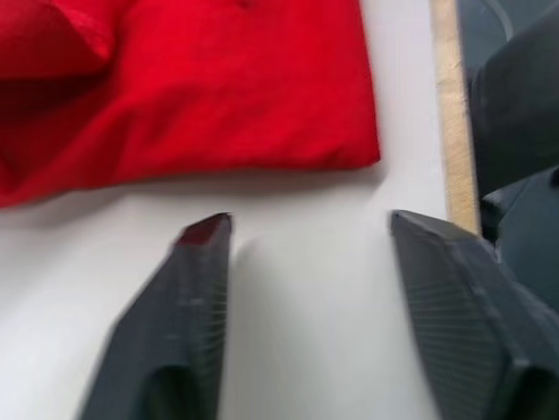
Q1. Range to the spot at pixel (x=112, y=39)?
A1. 11.8 centimetres

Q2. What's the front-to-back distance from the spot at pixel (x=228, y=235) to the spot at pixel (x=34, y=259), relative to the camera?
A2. 3.1 centimetres

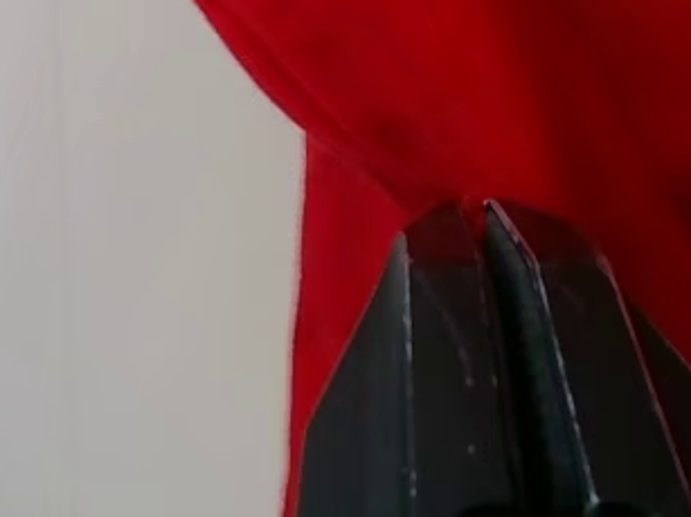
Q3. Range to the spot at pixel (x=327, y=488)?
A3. 6.7 centimetres

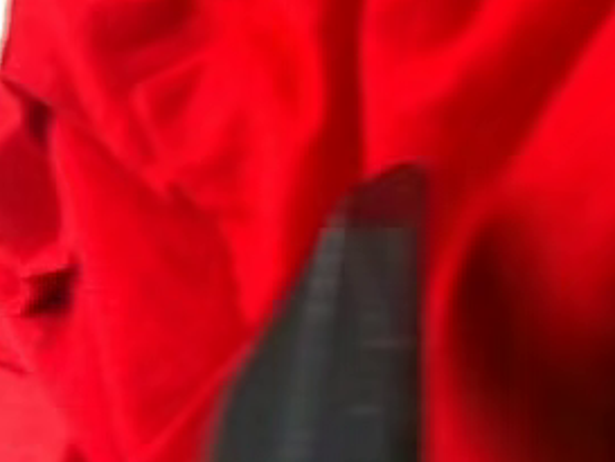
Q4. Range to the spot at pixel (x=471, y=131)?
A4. 9.3 centimetres

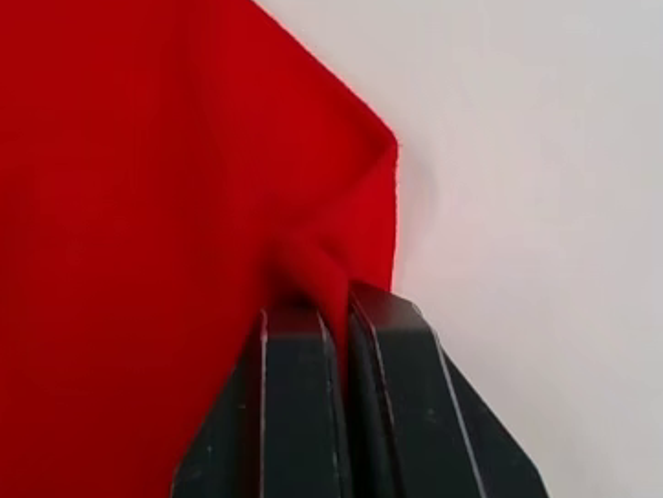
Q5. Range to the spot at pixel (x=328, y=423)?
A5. 6.3 centimetres

